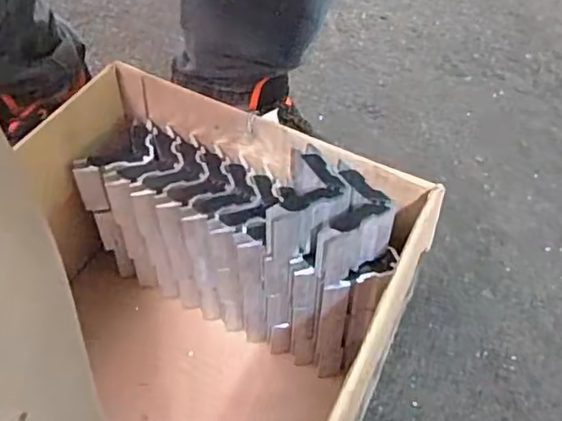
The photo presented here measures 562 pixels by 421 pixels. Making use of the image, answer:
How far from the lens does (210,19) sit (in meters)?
0.51

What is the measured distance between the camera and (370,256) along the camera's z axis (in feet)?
1.34

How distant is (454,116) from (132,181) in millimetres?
479

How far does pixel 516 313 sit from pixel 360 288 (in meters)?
0.24

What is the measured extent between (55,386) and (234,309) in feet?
0.87

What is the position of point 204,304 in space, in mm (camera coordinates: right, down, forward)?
(-68, 83, 520)

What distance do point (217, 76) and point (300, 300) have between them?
0.823 feet

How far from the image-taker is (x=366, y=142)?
0.73 metres

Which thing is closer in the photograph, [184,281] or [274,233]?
[274,233]

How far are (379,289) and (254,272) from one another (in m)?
0.10

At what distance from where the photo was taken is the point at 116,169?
46.1 cm

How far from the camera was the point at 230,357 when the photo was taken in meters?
0.52

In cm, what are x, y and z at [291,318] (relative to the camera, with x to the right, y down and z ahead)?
(0.9, 8.6, 46.4)

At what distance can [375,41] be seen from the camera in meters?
0.87

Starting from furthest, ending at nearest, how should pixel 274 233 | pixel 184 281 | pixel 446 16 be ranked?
pixel 446 16 > pixel 184 281 > pixel 274 233

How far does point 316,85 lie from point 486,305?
0.38 metres

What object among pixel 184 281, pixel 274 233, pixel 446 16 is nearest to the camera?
pixel 274 233

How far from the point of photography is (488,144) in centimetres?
74.0

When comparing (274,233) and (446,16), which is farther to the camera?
(446,16)

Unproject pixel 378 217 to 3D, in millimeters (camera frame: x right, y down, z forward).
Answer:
(66, 5, 384)

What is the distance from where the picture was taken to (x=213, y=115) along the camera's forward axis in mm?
469

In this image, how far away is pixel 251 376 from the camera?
20.10 inches
